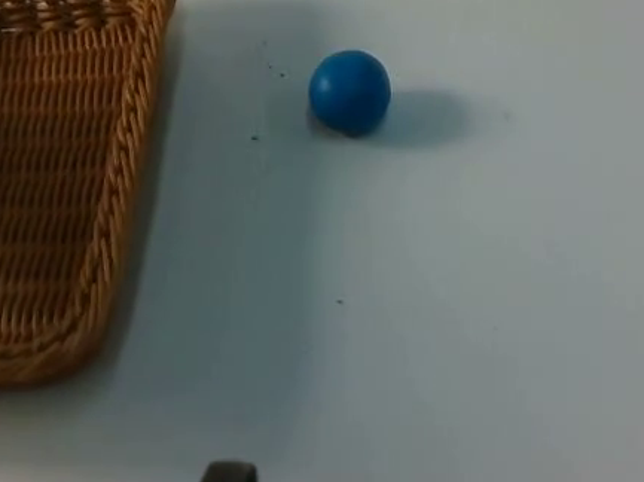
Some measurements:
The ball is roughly 4.2 cm across.
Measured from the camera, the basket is 46.7 cm away.
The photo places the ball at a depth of 46.8 cm.
